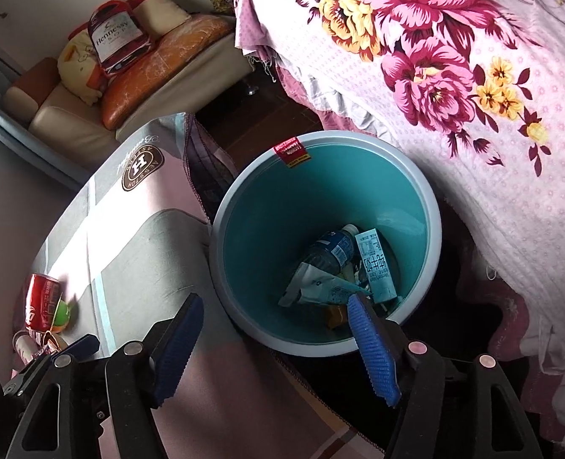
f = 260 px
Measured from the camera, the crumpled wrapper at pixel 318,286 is 13 inches away.
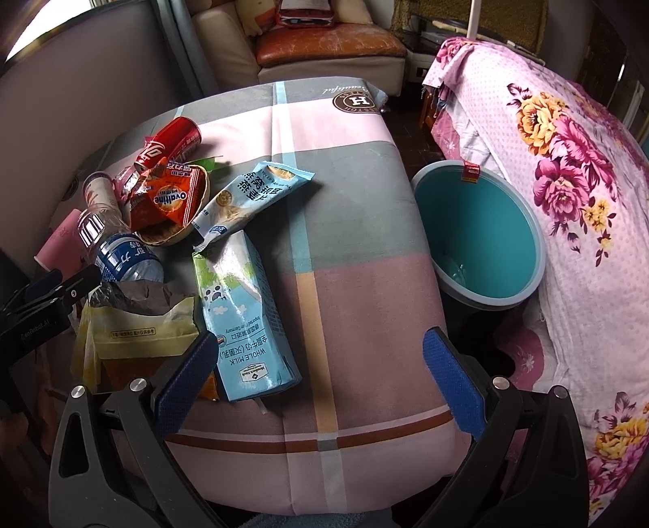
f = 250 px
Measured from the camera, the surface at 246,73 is 30 inches away.
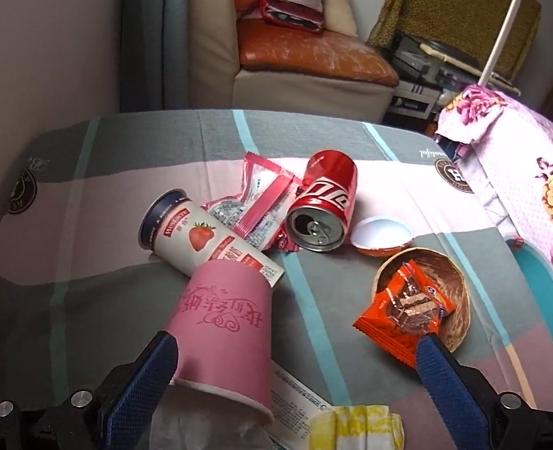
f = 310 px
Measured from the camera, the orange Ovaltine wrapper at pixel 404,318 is 8 inches away.
